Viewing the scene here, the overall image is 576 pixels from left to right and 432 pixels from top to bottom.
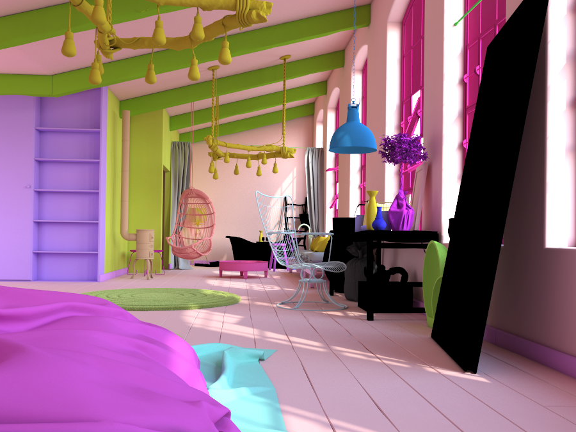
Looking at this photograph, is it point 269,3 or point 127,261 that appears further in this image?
point 127,261

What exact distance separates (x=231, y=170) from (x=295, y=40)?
6.40 m

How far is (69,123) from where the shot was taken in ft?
29.1

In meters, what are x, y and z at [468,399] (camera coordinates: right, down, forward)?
(0.84, 0.85, 2.63)

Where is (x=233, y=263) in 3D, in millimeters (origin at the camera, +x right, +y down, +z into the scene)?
(-932, 817, 9741)

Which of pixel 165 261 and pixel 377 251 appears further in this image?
pixel 165 261

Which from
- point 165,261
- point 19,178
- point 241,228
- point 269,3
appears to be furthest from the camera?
point 241,228

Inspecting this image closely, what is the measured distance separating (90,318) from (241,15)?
8.62 feet

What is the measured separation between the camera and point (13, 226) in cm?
850

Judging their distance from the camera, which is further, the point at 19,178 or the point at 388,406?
the point at 19,178

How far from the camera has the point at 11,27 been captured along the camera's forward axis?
5874 millimetres

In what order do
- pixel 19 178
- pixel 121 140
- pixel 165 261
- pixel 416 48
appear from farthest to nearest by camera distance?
pixel 165 261
pixel 121 140
pixel 19 178
pixel 416 48

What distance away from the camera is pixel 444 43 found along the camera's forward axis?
5302 millimetres

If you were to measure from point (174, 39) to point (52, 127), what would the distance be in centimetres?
481

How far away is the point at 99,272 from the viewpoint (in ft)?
28.3

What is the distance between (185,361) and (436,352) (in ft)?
6.45

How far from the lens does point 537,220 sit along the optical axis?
3.56 metres

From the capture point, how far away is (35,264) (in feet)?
28.5

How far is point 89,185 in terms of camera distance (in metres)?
8.87

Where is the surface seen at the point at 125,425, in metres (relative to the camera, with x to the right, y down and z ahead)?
(-0.43, 0.55, 1.47)

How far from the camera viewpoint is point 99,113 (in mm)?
8930

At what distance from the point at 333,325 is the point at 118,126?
659 centimetres

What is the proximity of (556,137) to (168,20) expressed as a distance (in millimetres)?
5099
